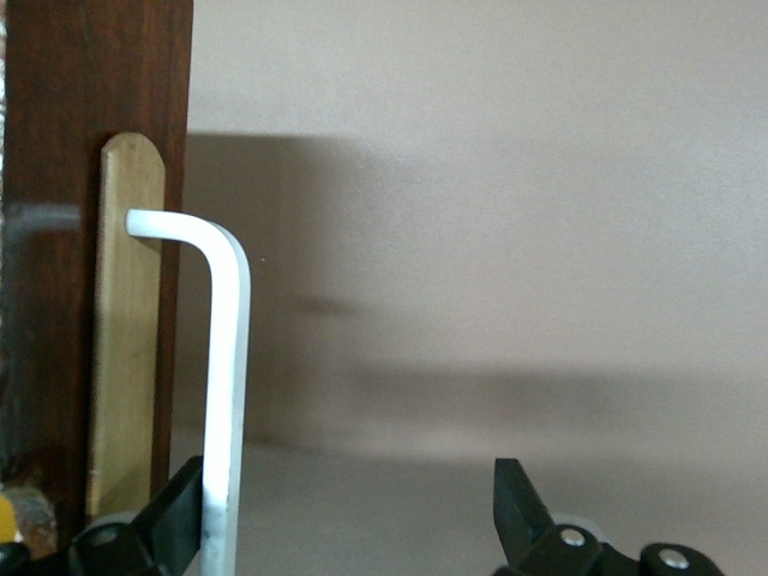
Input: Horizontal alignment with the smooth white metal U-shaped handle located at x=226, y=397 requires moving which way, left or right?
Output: For the smooth white metal U-shaped handle located at x=226, y=397, it's left.
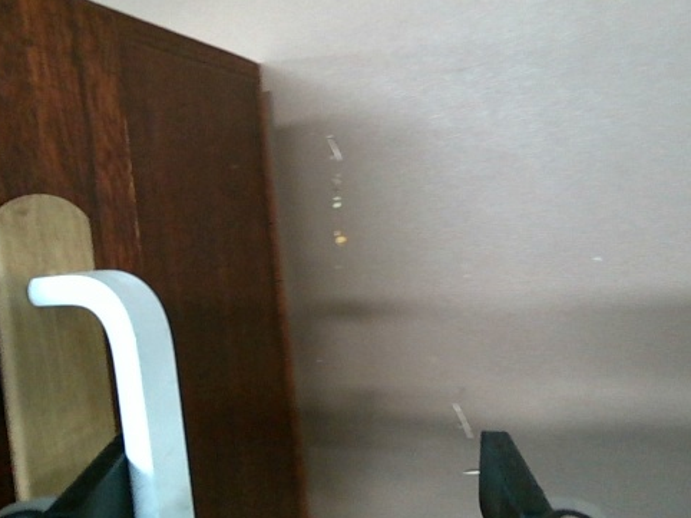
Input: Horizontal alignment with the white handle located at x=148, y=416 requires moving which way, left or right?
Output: For the white handle located at x=148, y=416, it's left.
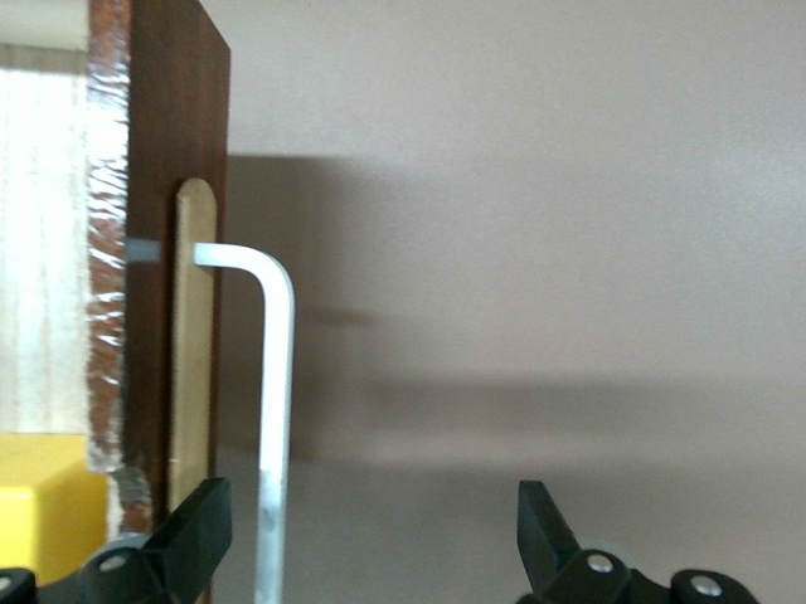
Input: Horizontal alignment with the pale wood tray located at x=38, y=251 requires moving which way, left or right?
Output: For the pale wood tray located at x=38, y=251, it's left.
